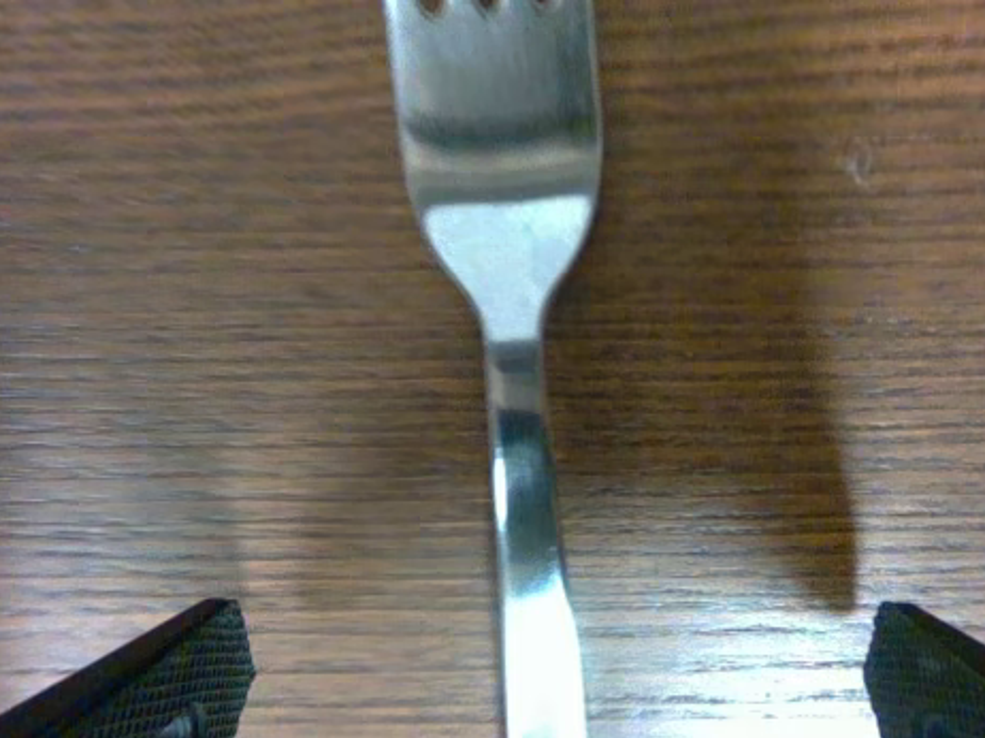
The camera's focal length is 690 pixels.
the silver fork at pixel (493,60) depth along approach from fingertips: 2.1 cm
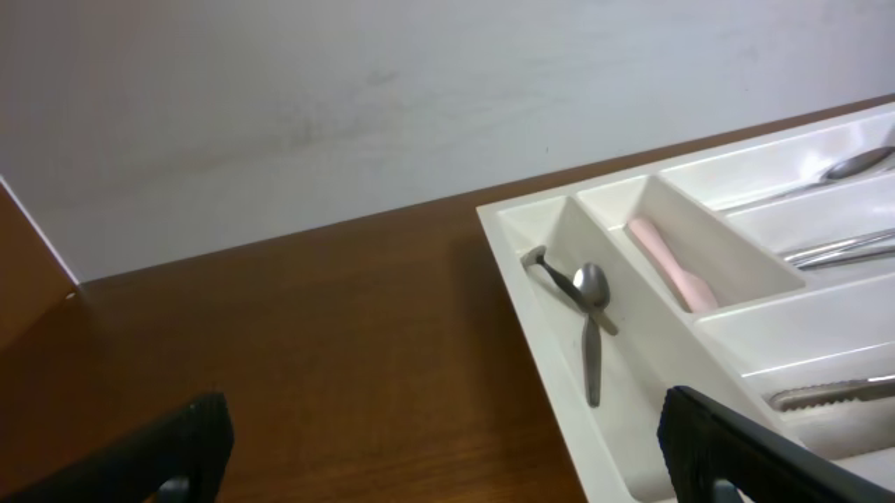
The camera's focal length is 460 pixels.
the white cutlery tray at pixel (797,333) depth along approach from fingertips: 15.2 cm
